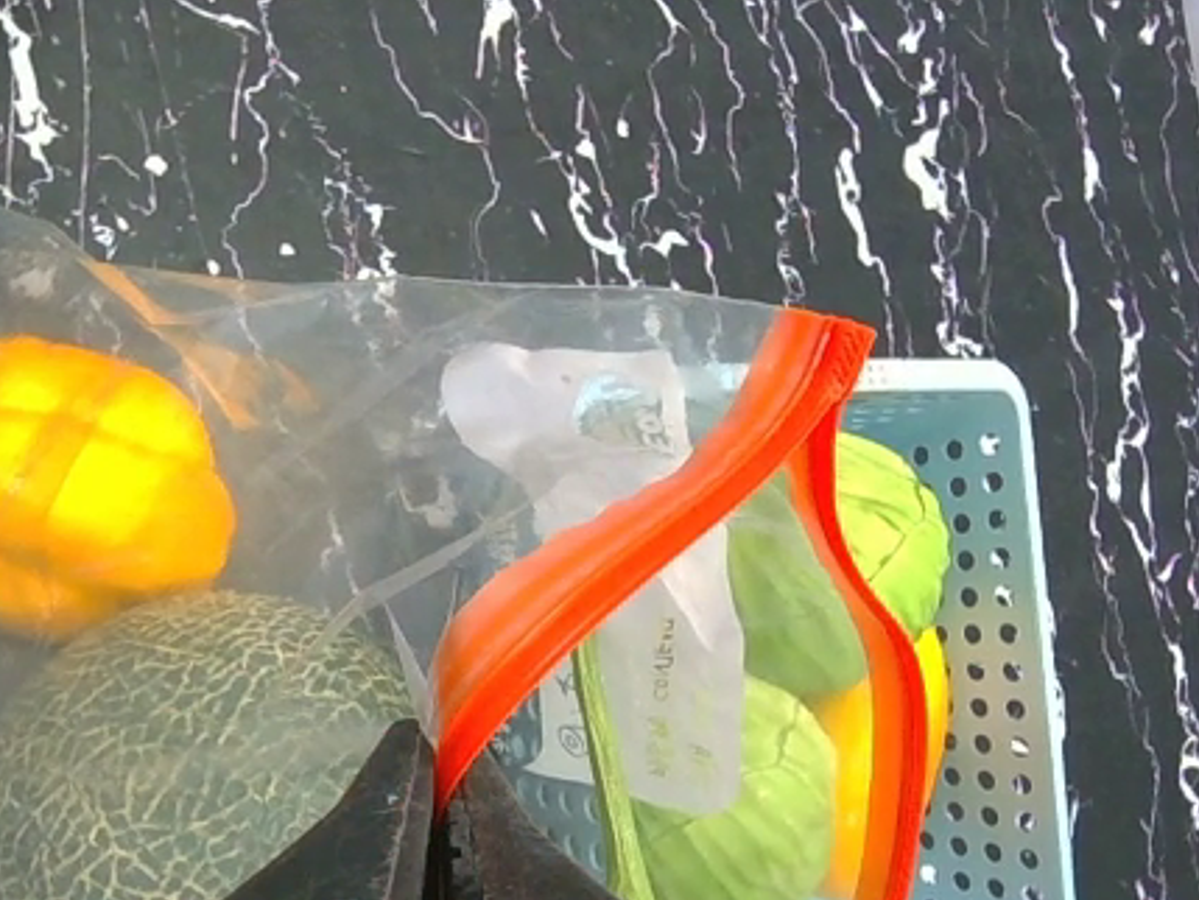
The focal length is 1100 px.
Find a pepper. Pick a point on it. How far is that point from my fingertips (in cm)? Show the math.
Where the fingertips would meet: at (438, 748), depth ≈ 14.9 cm
Pepper: at (46, 490), depth ≈ 26.0 cm
Ahead = object depth − fingertip depth = 26.0 − 14.9 = 11.1 cm
Right of the fingertips ≈ -9.5 cm
Down from the fingertips ≈ -4.7 cm
Total distance = √(ahead² + right² + down²) = √(11.1² + (-9.5)² + (-4.7)²) = 15.3 cm
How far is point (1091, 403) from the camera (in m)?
0.563
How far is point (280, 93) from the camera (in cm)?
37.0
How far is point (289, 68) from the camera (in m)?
0.372
